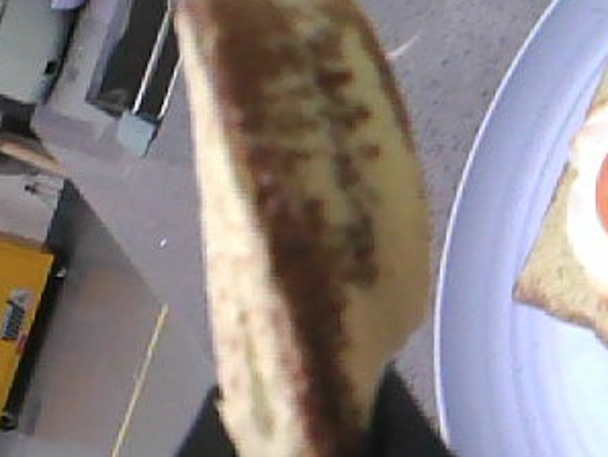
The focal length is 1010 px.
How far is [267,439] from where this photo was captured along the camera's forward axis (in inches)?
3.51

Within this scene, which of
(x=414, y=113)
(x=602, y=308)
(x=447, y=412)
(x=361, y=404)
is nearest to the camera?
(x=361, y=404)

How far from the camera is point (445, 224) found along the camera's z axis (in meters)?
0.443

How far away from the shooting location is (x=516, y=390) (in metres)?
0.345

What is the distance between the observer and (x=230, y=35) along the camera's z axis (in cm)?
9.5

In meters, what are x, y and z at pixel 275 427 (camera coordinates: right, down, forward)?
(-0.002, 0.017, 0.088)

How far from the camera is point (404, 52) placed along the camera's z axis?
1.735ft

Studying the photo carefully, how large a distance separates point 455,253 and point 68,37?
1.571 meters

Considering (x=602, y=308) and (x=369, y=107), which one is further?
(x=602, y=308)

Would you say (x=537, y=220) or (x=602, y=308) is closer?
(x=602, y=308)

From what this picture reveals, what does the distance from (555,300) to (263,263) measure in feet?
0.804

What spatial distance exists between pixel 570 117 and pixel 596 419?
4.14 inches

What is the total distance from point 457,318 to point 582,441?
0.064 metres

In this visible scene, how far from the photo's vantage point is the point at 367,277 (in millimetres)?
91

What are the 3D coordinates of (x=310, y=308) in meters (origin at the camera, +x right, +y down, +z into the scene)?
(0.001, 0.007, 0.087)

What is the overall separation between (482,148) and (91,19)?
1.392 metres

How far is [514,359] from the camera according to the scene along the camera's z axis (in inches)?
13.83

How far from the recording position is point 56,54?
1.810 m

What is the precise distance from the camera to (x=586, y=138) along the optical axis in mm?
316

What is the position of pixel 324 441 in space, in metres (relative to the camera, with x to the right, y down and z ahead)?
(0.002, 0.018, 0.085)

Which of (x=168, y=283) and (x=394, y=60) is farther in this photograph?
(x=168, y=283)

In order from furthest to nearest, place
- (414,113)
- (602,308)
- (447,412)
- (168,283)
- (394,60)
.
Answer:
1. (168,283)
2. (394,60)
3. (414,113)
4. (447,412)
5. (602,308)

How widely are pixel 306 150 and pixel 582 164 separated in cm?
24.0
